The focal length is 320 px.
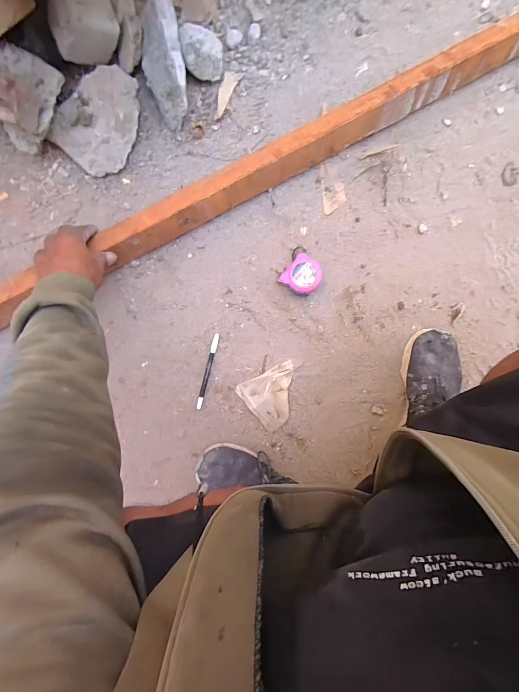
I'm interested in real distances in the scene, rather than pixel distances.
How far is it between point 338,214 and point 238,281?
22.9 centimetres

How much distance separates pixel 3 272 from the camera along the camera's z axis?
572 mm

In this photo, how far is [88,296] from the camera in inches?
16.79

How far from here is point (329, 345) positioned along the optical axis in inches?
24.63

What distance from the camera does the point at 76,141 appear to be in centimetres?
55.0

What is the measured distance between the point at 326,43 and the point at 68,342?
687mm

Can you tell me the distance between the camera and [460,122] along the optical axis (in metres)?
0.615

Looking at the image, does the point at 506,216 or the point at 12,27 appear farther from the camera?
the point at 506,216

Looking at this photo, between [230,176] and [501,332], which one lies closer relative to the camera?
[230,176]

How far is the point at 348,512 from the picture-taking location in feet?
1.132

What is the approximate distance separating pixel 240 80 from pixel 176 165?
0.609 feet

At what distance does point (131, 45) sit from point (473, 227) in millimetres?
687

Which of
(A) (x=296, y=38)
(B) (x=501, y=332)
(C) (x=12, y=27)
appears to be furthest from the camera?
(B) (x=501, y=332)

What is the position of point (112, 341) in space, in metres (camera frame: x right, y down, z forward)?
(-0.270, -0.008, 0.589)

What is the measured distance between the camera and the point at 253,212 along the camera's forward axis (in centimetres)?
59.8

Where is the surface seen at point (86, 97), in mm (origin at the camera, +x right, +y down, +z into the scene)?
(-285, -409, 528)

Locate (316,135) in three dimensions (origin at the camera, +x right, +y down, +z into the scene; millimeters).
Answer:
(95, -349, 533)

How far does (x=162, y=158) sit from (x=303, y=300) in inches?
14.30

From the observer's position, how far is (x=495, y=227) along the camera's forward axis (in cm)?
63.7

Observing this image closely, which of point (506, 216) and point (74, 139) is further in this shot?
point (506, 216)

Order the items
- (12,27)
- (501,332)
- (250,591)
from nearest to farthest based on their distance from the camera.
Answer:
1. (250,591)
2. (12,27)
3. (501,332)

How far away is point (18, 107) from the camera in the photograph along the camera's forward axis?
453 millimetres

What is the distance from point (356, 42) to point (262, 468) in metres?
0.804
